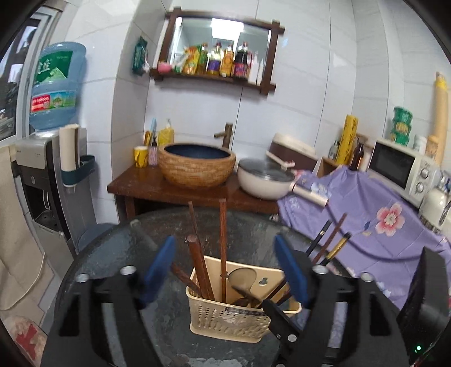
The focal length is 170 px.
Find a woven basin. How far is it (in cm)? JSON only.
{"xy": [197, 163], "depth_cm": 68.2}
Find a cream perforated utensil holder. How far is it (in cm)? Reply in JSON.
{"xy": [236, 310], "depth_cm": 16.6}
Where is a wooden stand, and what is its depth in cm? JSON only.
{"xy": [146, 186], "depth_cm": 72.2}
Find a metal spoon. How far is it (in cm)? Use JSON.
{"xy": [242, 279], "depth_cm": 19.8}
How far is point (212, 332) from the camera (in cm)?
22.6
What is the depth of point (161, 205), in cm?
79.7
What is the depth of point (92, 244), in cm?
35.5
